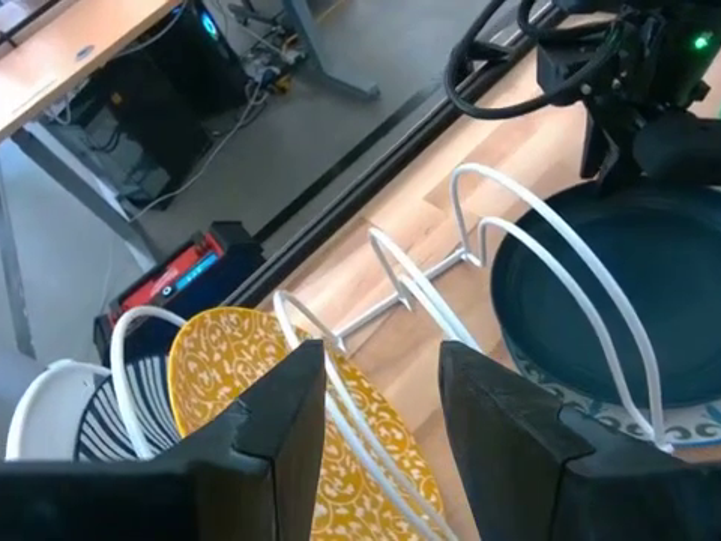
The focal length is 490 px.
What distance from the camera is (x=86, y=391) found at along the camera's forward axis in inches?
10.54

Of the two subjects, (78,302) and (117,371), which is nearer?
(117,371)

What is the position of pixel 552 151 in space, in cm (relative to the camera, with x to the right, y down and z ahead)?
(19.5, -12.2, 50.7)

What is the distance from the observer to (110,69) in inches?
74.98

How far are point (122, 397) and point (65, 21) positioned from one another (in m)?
2.114

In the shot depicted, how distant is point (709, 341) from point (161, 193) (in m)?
2.279

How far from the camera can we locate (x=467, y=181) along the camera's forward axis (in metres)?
0.524

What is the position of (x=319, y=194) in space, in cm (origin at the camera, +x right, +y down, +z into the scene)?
(-16.5, -29.8, 191.2)

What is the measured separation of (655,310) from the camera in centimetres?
36.6

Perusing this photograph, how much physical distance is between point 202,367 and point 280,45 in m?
2.637

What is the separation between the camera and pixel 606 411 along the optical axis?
33.0 cm

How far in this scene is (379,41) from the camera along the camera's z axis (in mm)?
2396

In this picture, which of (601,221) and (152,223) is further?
(152,223)

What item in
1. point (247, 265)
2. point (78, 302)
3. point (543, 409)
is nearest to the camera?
point (543, 409)

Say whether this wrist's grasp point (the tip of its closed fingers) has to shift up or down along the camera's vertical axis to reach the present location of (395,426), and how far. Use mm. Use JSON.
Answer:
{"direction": "down", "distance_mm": 104}

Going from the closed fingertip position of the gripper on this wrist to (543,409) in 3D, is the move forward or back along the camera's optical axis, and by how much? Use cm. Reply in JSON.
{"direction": "back", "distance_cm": 3.7}

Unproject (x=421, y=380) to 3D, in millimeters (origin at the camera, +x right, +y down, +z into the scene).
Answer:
(51, 93, 414)

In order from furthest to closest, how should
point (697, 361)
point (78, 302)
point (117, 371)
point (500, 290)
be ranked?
point (78, 302), point (500, 290), point (697, 361), point (117, 371)

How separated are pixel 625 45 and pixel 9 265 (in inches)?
116.20

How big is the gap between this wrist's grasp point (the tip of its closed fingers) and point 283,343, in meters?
0.269

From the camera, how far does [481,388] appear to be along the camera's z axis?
8.2 cm

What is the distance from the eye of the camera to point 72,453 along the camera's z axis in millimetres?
237

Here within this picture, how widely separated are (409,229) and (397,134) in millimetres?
1514

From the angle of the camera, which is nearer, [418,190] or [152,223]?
[418,190]

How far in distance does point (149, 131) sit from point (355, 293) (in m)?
1.969

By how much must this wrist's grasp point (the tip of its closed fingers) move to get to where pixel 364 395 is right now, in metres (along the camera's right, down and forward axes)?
(-0.003, 0.083, 0.289)

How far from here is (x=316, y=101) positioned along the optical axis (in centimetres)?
230.2
